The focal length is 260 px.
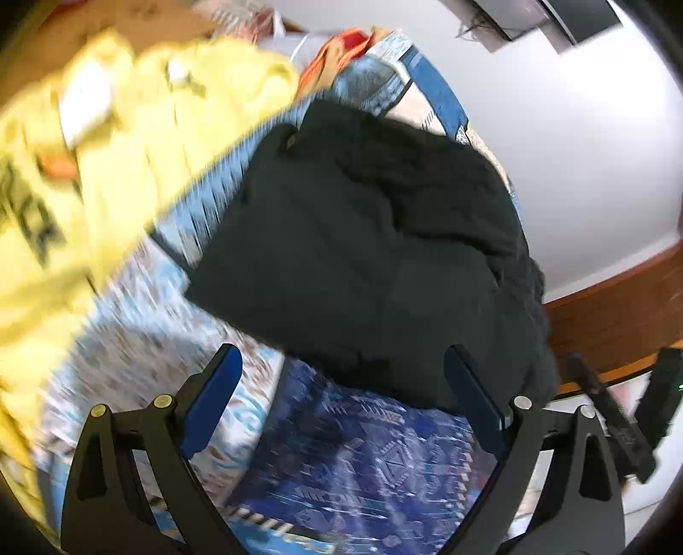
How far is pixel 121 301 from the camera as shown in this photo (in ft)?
0.351

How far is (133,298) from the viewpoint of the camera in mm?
114

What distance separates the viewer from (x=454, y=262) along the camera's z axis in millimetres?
163

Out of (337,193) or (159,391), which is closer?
(159,391)

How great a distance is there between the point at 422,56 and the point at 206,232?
1.567 ft

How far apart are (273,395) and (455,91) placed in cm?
131.8

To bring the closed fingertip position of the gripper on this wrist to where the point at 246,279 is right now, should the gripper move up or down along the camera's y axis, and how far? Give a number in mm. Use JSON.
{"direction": "up", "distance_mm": 32}

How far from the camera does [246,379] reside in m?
0.138

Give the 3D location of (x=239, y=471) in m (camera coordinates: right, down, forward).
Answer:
(-0.059, 0.112, 0.110)

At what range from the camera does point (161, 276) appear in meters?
0.131

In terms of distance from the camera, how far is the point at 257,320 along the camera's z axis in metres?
0.149

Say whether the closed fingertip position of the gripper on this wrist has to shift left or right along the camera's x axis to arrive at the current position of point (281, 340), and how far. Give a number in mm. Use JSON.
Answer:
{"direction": "left", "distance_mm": 37}

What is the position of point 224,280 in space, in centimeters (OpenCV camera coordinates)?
(-7.1, 0.3, 14.7)

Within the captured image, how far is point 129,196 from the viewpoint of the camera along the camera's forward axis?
0.113 m

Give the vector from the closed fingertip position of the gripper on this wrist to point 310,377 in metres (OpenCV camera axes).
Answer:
(-0.021, 0.033, 0.034)

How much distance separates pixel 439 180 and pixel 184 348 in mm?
195

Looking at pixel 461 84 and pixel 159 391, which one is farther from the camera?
pixel 461 84

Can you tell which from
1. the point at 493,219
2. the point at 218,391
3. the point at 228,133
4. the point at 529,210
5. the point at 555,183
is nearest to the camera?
the point at 218,391

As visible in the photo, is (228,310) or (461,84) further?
(461,84)

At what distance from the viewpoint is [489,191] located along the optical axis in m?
0.159

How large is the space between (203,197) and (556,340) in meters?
2.240

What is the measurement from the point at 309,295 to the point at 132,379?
0.368 ft

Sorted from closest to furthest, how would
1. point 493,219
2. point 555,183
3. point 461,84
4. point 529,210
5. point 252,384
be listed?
1. point 252,384
2. point 493,219
3. point 461,84
4. point 555,183
5. point 529,210

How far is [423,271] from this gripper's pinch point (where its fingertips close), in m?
0.070

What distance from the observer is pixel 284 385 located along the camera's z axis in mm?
152

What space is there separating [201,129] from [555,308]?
2.356 meters

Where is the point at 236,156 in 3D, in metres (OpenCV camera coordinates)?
(-0.089, -0.100, 0.191)
